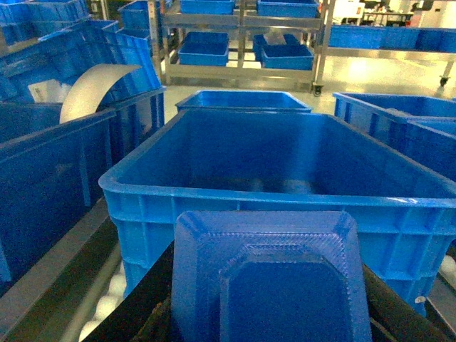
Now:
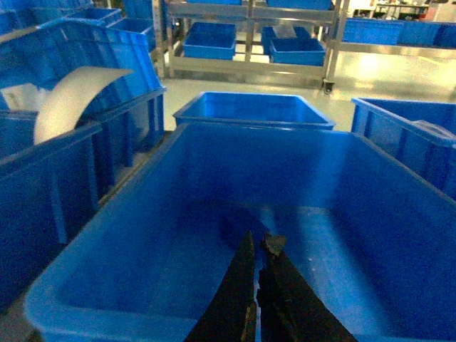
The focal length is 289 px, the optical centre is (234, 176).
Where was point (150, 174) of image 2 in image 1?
[163, 137]
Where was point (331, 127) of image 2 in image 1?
[309, 110]
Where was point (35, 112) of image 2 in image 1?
[59, 103]
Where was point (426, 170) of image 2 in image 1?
[391, 145]
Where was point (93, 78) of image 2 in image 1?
[110, 71]
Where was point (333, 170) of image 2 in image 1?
[312, 146]
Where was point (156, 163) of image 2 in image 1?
[166, 130]
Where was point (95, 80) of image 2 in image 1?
[111, 73]
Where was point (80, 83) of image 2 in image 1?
[98, 77]
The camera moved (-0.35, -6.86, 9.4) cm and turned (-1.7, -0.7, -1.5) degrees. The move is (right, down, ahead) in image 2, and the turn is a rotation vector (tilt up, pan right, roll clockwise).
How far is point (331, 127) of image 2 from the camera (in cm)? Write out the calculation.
Same point in image 1: (309, 110)
Lens distortion: small
Without the rotation = (309, 110) rotated by (1.7, 0.7, 1.5) degrees = (315, 103)
Disparity in y = 103 - 127 = -24 px
Pixels from centre = 103 - 176 = -73 px
Depth = (focal length * move down - pixels from centre * move ahead) / disparity = (289 * (-6.86) - (-73) * 9.4) / (-24) = (-1982.54 - (-686.2)) / (-24) = -1296.34 / (-24) = 54.0 cm
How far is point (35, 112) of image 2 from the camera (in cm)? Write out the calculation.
Same point in image 1: (59, 103)
Lens distortion: small
Without the rotation = (59, 103) rotated by (1.7, 0.7, 1.5) degrees = (64, 90)
Disparity in x = 64 - 35 = 29 px
Pixels from centre = 64 - 234 = -170 px
Depth = (focal length * move right - pixels from centre * move ahead) / disparity = (289 * (-0.35) - (-170) * 9.4) / 29 = (-101.15 - (-1598)) / 29 = 1496.85 / 29 = 51.6 cm
